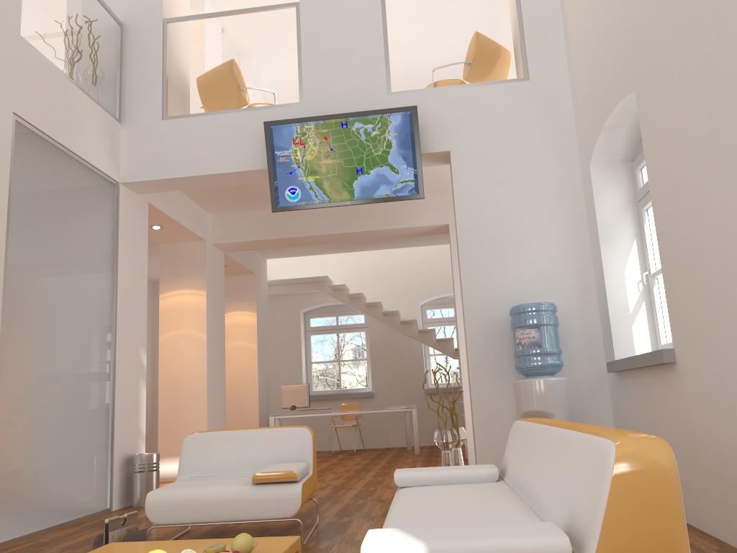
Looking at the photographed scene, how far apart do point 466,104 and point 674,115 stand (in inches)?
104

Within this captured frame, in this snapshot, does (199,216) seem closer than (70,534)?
No

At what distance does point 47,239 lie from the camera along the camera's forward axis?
4926 millimetres

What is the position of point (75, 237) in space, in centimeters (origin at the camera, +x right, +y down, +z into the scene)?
(-244, -33, 532)

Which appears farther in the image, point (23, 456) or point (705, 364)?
point (23, 456)

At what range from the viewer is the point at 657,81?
11.9 ft

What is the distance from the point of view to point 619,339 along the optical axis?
5007mm

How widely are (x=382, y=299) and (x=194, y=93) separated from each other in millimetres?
6582

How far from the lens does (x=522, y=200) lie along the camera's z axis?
221 inches

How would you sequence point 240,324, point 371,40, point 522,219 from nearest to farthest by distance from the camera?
1. point 522,219
2. point 371,40
3. point 240,324

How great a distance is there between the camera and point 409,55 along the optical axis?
19.8 feet

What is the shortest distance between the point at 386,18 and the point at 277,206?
6.94ft

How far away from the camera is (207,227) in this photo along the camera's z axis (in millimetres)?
8408

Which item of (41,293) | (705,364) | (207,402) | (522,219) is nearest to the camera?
(705,364)

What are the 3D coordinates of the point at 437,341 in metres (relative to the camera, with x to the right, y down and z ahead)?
(1.20, 1.13, 11.07)

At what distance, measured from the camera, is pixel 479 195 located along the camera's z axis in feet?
18.6

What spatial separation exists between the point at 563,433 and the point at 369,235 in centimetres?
642

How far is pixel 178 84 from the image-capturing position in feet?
20.6

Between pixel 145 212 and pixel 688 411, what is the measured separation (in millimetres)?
5300

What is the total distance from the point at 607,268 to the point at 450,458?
201cm

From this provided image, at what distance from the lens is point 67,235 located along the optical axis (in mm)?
5206

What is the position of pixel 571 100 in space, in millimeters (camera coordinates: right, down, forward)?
(1829, -1583, 5741)
